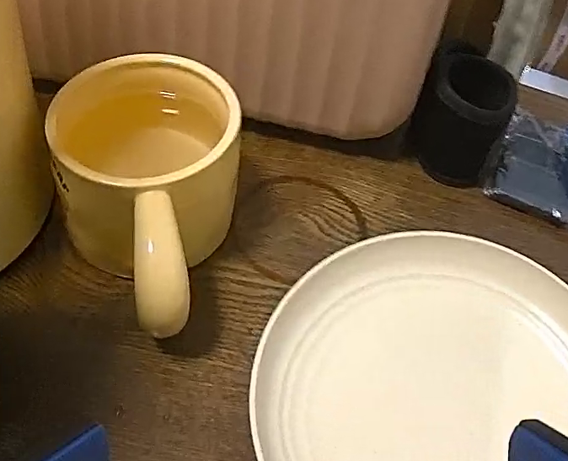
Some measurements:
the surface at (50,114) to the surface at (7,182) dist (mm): 40
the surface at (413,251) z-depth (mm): 327
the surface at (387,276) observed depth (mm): 323
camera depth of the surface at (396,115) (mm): 364
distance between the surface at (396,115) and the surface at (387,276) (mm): 102
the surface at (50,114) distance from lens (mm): 289
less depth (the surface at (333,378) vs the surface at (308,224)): surface at (333,378)
